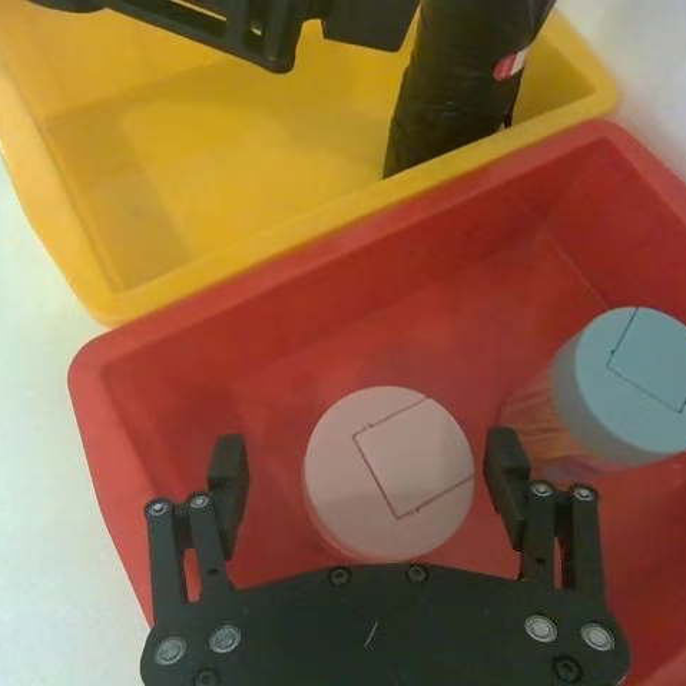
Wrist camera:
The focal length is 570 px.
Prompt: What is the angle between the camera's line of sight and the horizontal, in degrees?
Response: Around 71 deg

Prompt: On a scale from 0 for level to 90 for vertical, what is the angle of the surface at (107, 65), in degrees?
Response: Around 86 deg

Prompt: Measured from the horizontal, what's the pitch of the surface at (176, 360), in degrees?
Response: Around 86 deg

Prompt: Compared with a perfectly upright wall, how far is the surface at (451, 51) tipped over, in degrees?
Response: Around 4 deg

